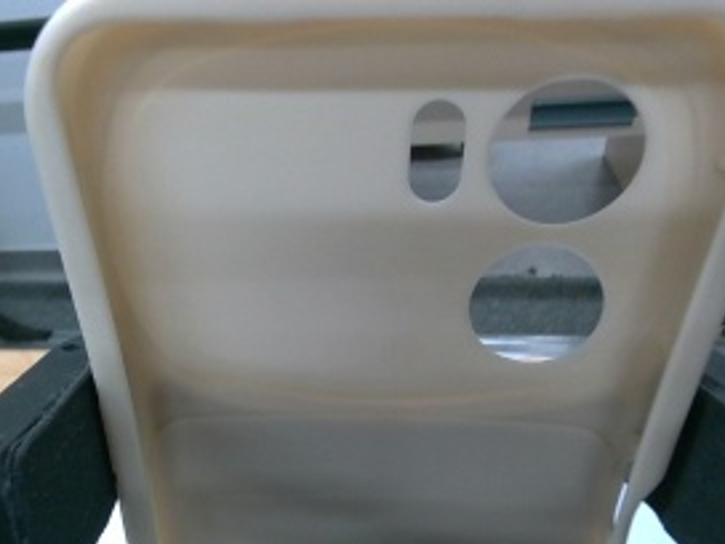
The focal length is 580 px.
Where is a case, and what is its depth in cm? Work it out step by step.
Pixel: (385, 334)
Edges: (81, 320), (718, 320)
Apparent size = 718 − 81 = 637 px
Real size ≈ 7.3 cm
Depth = focal length × real size ÷ apparent size = 580 × 7.3 ÷ 637 = 6.6 cm
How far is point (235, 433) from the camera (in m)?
0.079
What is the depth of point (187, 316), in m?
0.071
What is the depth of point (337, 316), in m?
0.070
